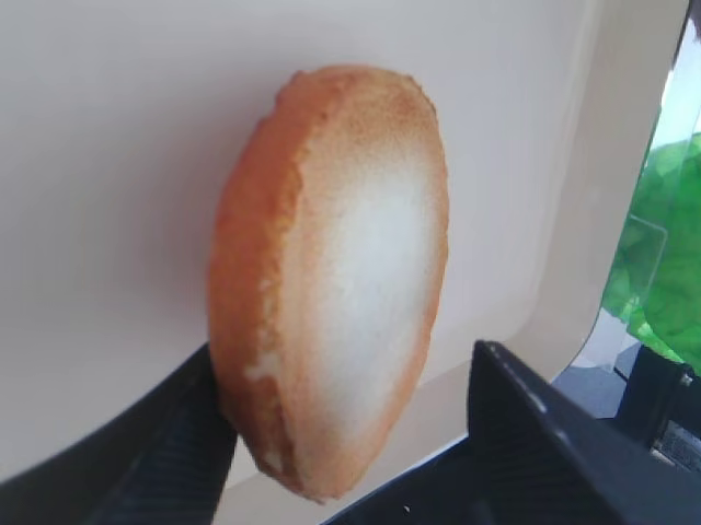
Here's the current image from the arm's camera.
The spot at (37, 166) and the tray seen at (108, 163) sit about 0.013 meters from each other.
The z-distance from the camera to the tray seen at (108, 163) is 0.116 meters.
The spot at (536, 412) appears at a camera distance of 0.086 meters.
distance from the spot at (458, 343) to the spot at (585, 299) is roughly 0.058 meters
Measured point to point, the spot at (578, 504) and the spot at (77, 241) are 0.109 meters apart.
From the lens, the spot at (578, 504) is about 0.069 meters away.
The spot at (536, 412) and the spot at (561, 79) are 0.134 meters apart.
